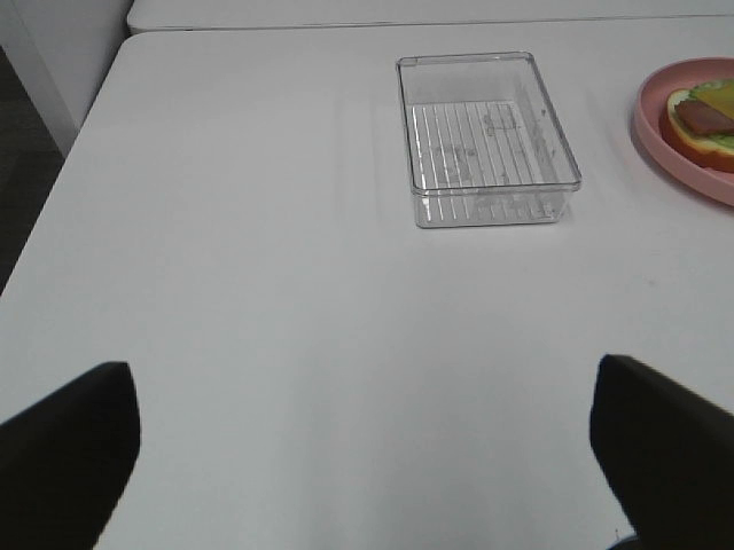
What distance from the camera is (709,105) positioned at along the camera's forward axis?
0.524 m

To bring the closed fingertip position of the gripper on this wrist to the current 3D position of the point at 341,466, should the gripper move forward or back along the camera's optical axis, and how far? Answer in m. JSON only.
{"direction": "forward", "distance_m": 0.231}

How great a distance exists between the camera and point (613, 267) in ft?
1.474

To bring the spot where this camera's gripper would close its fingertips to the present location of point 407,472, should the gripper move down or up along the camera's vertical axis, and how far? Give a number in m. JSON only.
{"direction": "down", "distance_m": 0.105}

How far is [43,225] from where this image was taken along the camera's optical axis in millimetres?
488

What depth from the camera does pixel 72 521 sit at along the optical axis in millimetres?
96

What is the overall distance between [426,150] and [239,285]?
22.4cm

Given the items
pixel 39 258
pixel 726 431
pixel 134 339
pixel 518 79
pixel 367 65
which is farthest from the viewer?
pixel 367 65

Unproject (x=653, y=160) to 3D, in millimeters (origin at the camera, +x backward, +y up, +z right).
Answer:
(-528, 82, 266)

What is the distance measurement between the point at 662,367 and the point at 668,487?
0.335 metres

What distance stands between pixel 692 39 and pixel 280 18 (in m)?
0.485

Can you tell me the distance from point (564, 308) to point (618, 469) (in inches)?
12.92

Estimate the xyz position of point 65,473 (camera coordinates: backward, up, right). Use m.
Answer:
(-0.093, -0.037, -0.049)

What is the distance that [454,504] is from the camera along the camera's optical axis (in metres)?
0.336

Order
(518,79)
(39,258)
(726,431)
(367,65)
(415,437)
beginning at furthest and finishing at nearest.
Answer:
(367,65) > (518,79) > (39,258) > (415,437) > (726,431)

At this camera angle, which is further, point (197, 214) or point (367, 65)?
point (367, 65)

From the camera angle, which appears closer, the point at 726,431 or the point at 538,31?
the point at 726,431

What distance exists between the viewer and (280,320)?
16.59 inches

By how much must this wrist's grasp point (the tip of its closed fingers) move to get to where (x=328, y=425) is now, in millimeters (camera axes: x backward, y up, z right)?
(-248, -83, -23)

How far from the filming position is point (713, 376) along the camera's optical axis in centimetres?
38.7

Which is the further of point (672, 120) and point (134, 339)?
point (672, 120)

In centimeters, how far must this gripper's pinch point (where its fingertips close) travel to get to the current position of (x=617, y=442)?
5.1

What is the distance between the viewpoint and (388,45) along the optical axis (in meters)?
0.663

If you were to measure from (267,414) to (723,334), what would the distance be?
1.069 ft

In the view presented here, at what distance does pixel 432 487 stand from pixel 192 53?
543 mm

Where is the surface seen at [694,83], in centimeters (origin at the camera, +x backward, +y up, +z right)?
(-58.1, 17.0, 33.5)

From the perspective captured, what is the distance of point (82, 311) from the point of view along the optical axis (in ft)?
1.413
